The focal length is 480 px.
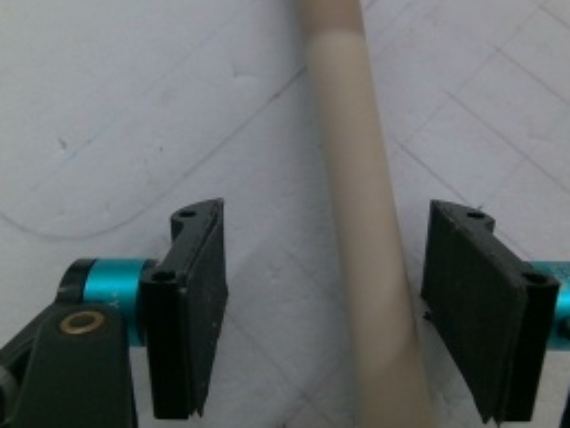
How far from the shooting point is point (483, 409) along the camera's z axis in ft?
0.24

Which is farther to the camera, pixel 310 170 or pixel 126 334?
pixel 310 170

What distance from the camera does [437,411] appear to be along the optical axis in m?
0.10

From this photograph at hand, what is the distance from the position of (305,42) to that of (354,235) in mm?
54

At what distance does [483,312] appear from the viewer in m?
0.07

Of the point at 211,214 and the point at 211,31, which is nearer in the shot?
the point at 211,214

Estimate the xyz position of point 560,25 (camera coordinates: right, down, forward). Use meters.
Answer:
(0.074, -0.051, 0.128)

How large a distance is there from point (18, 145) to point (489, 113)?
11.9 cm

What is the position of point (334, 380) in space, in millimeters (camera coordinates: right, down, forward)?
(11, 36, 103)

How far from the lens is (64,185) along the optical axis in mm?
116

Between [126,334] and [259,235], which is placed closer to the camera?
[126,334]

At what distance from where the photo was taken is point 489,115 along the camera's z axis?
12.1 centimetres

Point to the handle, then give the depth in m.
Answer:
(362, 249), 0.100 m

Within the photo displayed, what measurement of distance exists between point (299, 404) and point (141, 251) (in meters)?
0.05

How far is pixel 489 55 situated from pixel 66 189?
0.11m

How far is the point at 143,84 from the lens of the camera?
0.405 ft

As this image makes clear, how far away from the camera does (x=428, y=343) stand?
9.9 centimetres

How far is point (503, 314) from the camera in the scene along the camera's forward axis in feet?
0.22
